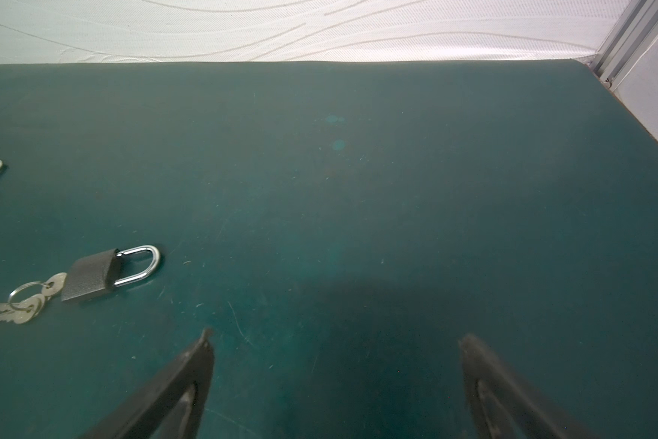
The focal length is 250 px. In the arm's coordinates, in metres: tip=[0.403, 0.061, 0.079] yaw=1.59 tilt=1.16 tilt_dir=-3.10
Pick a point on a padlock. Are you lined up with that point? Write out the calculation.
Padlock: at (93, 275)
Going straight down, the gripper lands at: (341, 378)
Gap right in the picture: about -0.176 m
Gap up in the picture: about 0.058 m
Picture right, in the arm's axes = (cos(yaw), sin(yaw)) = (cos(1.59), sin(1.59)) = (-0.019, 1.000)
Picture up, in the arm's axes = (-sin(yaw), cos(yaw)) = (-1.000, -0.019)
Move = gap right * picture right + gap up * picture up = -0.176 * (-0.019, 1.000) + 0.058 * (-1.000, -0.019) = (-0.055, -0.177) m
Target = tip + move = (0.403, 0.061) + (-0.055, -0.177) = (0.348, -0.116) m
Distance to move = sqrt((-0.055)^2 + (-0.177)^2) = 0.185 m
Lined up (within 0.02 m)? 0.185 >= 0.02, so no
